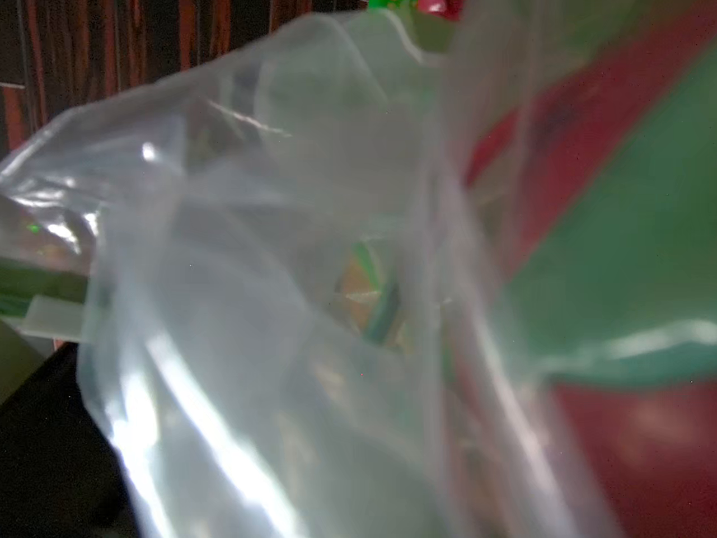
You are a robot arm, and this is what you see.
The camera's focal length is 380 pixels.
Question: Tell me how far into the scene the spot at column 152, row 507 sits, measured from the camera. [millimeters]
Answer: 80 millimeters

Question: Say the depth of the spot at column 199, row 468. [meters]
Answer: 0.095 meters

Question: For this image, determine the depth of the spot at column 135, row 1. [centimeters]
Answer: 56.2 centimeters

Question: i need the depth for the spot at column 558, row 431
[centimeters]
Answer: 8.7 centimeters

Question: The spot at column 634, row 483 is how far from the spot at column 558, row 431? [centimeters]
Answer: 1.6 centimeters

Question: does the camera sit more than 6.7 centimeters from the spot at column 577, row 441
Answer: Yes

